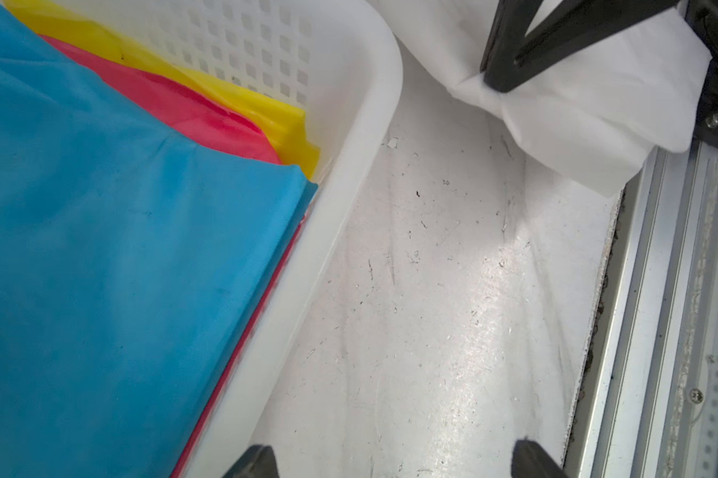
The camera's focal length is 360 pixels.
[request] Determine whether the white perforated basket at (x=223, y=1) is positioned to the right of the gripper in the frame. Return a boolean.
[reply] False
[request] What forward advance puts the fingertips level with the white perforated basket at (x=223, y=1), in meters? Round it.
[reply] 0.15 meters
